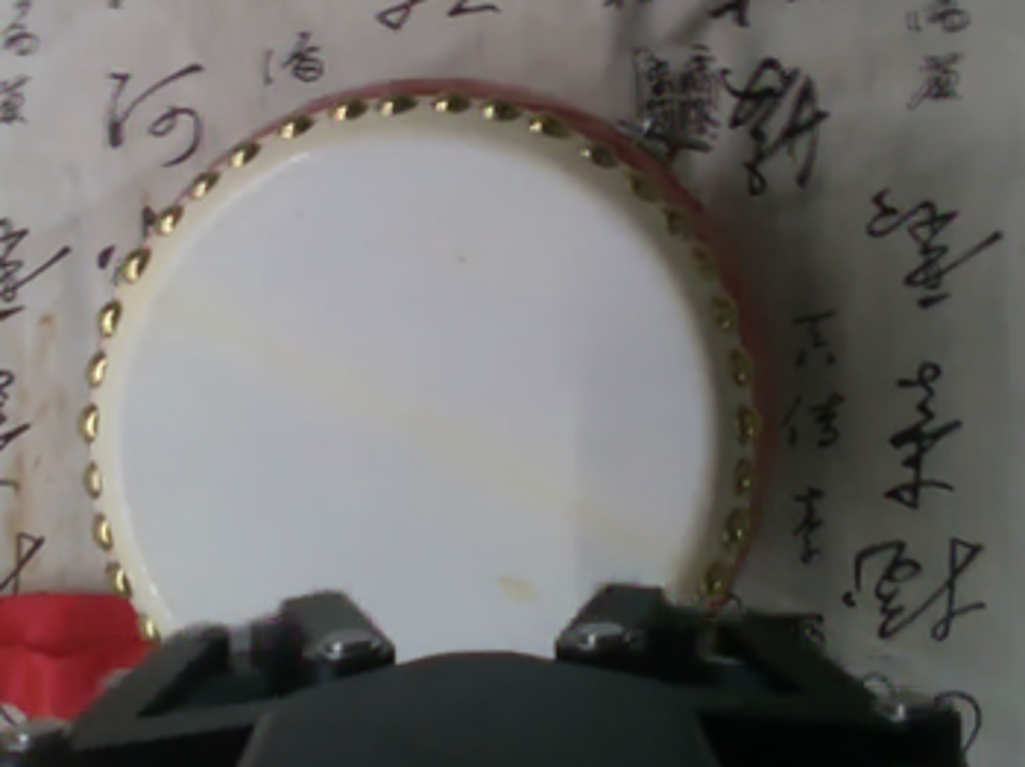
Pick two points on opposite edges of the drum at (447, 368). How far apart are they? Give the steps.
Actual size ≈ 16.1 cm
Opposite edges: (88, 377), (752, 362)
Size in pixels = √((752 − 88)² + (377 − 362)²) = 664 px
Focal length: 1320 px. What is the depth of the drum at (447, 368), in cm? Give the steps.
Depth = focal length × actual size / size in pixels = 1320 × 16.1 / 664 = 32.0 cm
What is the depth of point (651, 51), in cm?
41.7
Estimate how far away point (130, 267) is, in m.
0.32
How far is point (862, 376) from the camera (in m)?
0.42
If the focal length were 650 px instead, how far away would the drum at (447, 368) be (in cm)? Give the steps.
Depth = focal length × actual size / size in pixels = 650 × 16.1 / 664 = 15.8 cm
